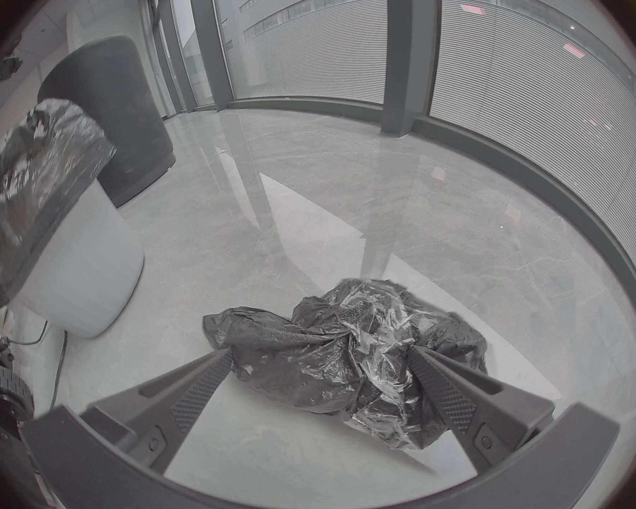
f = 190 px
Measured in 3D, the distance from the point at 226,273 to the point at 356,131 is 0.444 meters.
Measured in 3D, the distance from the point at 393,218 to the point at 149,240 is 0.353 meters.
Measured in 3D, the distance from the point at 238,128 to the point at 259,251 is 0.650 meters.
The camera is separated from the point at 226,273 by 0.178 meters.
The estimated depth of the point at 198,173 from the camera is 0.351 meters.
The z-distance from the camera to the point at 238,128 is 0.580 meters.
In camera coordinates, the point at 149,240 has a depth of 0.231 meters.
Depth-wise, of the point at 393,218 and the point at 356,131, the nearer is the point at 393,218.
